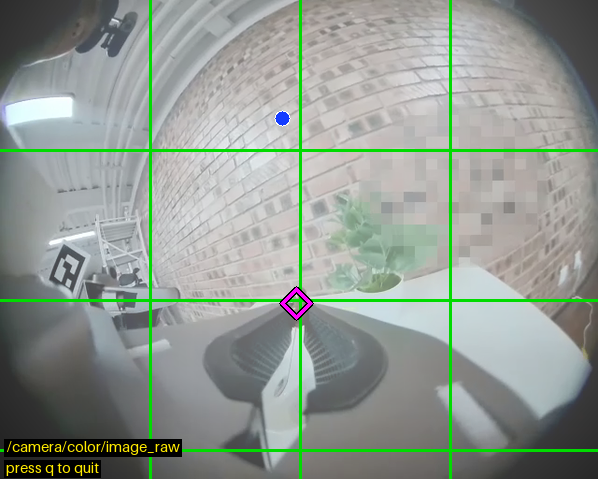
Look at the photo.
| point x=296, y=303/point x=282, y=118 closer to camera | Point x=296, y=303 |
